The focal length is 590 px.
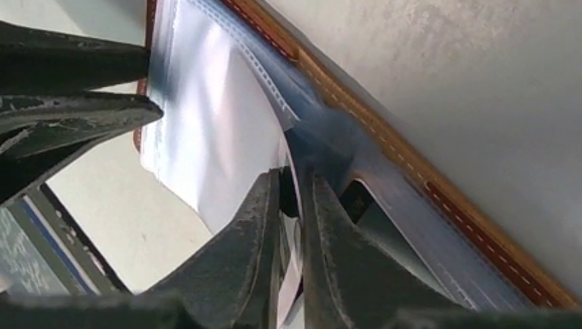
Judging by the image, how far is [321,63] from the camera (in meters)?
0.140

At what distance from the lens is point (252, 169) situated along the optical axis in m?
0.175

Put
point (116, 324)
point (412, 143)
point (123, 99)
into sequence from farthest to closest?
point (123, 99)
point (412, 143)
point (116, 324)

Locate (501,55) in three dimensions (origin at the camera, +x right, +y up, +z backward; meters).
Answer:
(0.038, 0.020, -0.105)

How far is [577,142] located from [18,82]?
0.158 metres

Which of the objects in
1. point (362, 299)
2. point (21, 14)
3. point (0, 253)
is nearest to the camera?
point (362, 299)

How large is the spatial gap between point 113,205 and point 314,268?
9.69 inches

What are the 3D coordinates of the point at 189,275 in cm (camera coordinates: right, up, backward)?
(-1.4, -1.6, -8.5)

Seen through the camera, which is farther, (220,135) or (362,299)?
(220,135)

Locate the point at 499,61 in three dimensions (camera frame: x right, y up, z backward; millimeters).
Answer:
(38, 19, -105)

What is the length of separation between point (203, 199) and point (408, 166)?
0.097 meters

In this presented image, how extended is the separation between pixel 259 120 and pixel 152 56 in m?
0.048

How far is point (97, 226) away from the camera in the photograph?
357 millimetres

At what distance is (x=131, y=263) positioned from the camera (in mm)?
342

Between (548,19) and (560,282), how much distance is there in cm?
5.6

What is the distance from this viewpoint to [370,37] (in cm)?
12.5

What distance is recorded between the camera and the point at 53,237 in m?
0.453

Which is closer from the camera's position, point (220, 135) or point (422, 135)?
point (422, 135)

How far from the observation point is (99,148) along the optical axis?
0.288 meters

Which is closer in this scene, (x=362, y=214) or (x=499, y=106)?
(x=499, y=106)

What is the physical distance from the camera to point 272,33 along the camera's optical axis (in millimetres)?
144

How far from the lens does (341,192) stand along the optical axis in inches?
5.49

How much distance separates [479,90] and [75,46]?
0.121m
